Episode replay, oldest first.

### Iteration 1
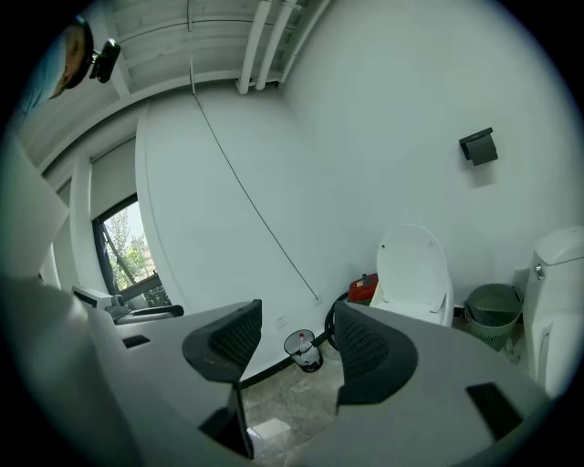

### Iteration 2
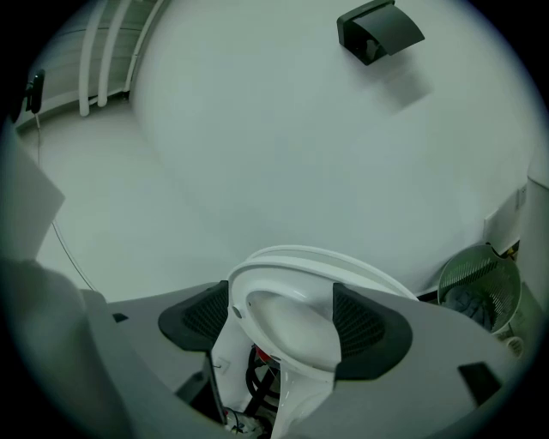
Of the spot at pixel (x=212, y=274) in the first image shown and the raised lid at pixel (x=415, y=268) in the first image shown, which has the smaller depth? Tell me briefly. the raised lid at pixel (x=415, y=268) in the first image shown
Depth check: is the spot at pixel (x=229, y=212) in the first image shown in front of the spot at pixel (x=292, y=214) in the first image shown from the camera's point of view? Yes
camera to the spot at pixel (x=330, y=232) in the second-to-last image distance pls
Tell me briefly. Close to 123.8cm.
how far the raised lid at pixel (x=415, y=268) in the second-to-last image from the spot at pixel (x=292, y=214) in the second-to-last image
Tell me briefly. Straight line: 89.4cm.
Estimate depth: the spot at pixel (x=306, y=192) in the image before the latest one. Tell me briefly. About 118.4cm.
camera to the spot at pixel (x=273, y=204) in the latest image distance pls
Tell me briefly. Estimated at 42.1cm.
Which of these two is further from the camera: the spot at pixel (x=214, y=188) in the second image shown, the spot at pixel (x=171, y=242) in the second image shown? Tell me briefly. I'd go with the spot at pixel (x=171, y=242) in the second image shown.
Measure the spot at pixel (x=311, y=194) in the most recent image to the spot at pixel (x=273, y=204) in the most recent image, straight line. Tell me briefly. They're about 12.8cm apart.
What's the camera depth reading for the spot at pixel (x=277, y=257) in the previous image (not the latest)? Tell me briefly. The spot at pixel (x=277, y=257) in the previous image (not the latest) sits about 99.5cm away.
